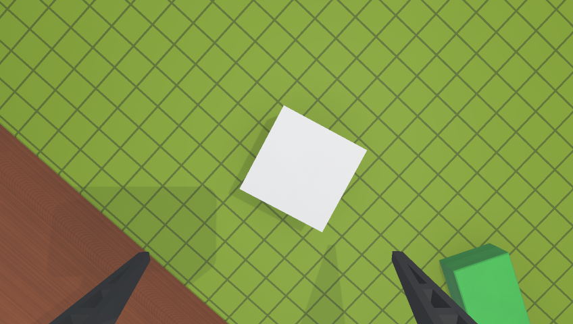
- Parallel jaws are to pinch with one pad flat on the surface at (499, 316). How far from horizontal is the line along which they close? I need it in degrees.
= 90
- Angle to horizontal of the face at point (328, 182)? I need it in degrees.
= 0
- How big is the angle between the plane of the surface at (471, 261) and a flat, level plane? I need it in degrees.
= 89
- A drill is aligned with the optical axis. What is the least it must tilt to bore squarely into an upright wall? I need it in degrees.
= 86
